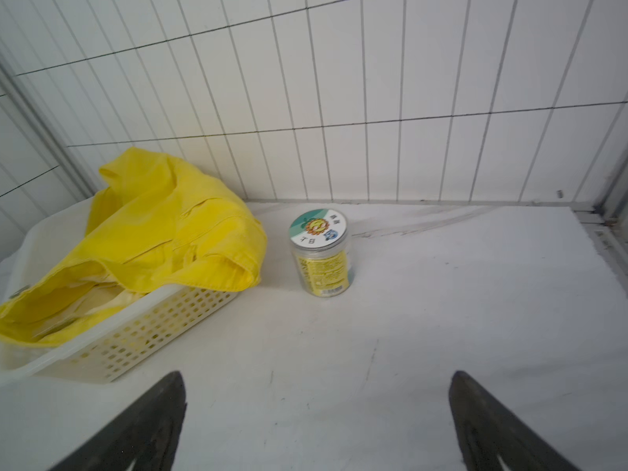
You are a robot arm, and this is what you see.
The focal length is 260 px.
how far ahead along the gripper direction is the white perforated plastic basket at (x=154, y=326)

The white perforated plastic basket at (x=154, y=326) is 17.3 centimetres ahead.

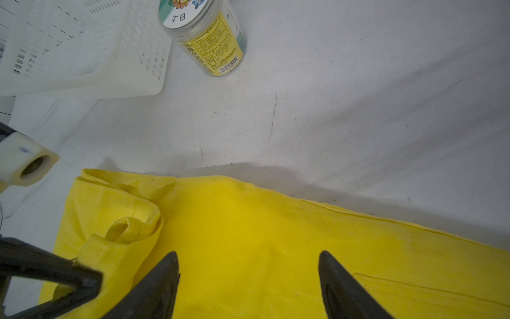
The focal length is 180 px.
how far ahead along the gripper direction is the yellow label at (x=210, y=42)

The yellow label at (x=210, y=42) is 18.7 centimetres ahead.

